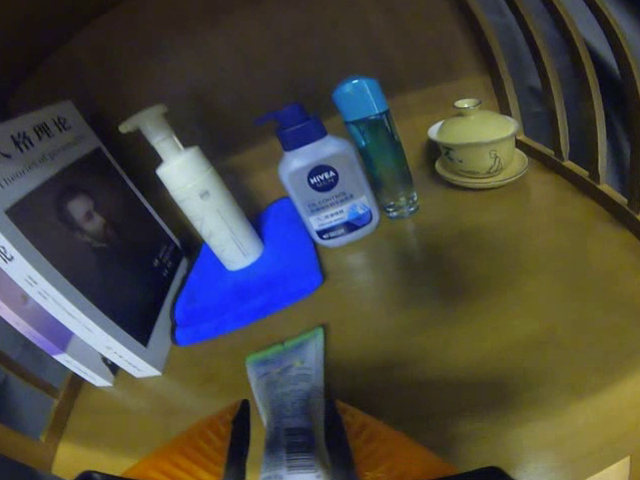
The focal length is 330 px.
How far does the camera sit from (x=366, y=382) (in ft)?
0.57

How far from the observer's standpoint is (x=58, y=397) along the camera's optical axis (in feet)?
0.72

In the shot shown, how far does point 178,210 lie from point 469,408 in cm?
36.8

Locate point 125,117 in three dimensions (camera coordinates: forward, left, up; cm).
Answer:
(29.9, 21.1, 16.6)

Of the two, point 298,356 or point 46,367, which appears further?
point 46,367

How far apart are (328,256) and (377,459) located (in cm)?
21.7

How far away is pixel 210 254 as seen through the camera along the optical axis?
1.083 feet

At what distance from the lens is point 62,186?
0.666 feet

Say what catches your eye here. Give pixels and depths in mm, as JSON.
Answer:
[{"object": "folded blue cloth", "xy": [247, 278], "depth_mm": 265}, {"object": "wooden bench", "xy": [503, 303], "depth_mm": 182}]

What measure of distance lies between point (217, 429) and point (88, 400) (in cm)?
25.6

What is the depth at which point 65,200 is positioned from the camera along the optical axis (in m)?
0.20

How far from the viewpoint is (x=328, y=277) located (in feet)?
0.87

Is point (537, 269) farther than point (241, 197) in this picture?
No

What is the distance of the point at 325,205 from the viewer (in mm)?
263

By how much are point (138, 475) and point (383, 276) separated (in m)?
0.21

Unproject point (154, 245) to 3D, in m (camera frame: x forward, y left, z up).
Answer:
(0.299, 0.164, -0.002)

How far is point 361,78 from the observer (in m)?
0.22
